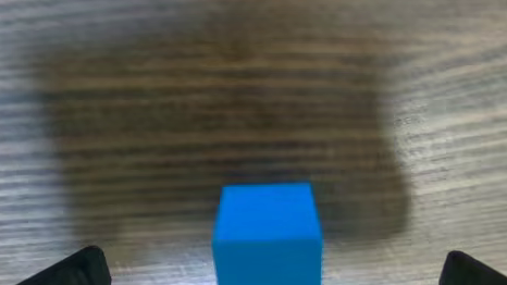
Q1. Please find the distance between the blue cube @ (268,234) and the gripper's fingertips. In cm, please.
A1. 2.1 centimetres

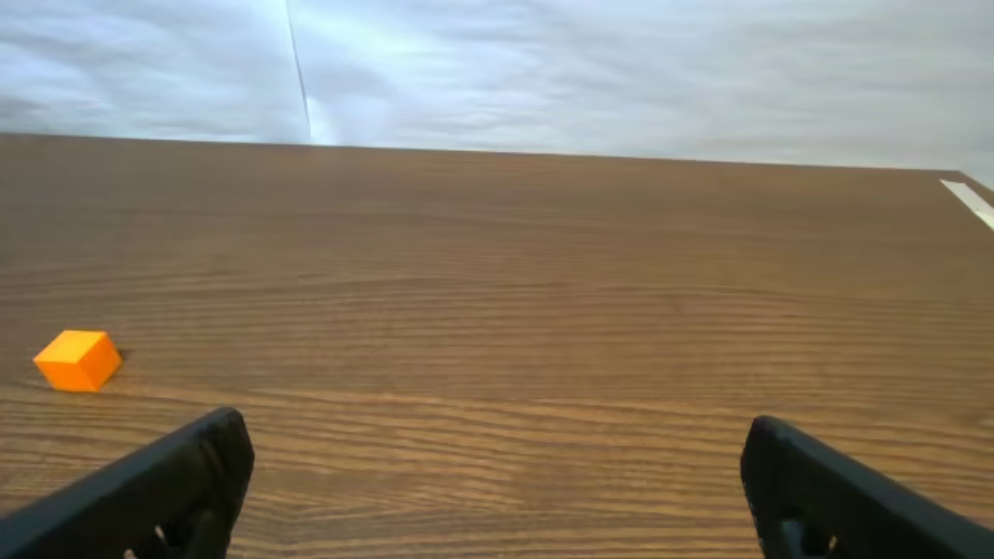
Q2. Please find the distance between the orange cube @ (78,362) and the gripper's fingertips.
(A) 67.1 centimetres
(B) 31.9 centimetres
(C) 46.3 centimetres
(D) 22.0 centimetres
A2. (B)

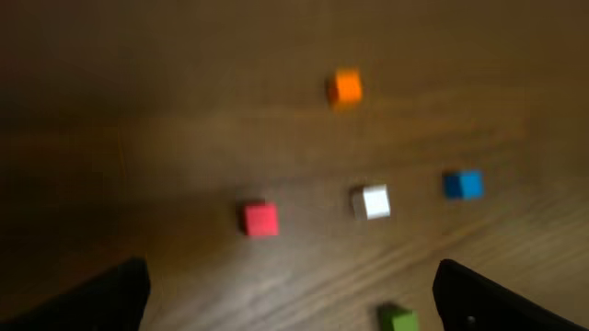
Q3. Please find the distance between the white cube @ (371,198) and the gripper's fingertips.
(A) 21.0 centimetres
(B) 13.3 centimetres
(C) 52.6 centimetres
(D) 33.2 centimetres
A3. (A)

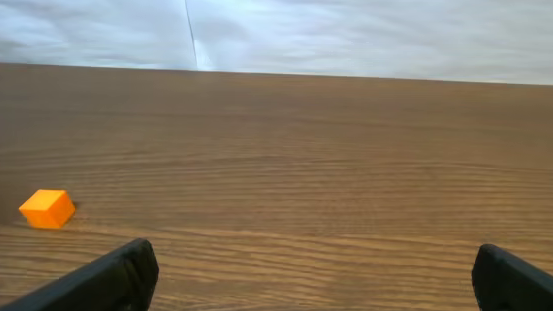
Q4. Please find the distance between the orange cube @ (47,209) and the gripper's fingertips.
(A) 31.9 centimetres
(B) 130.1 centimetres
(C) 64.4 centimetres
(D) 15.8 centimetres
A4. (A)

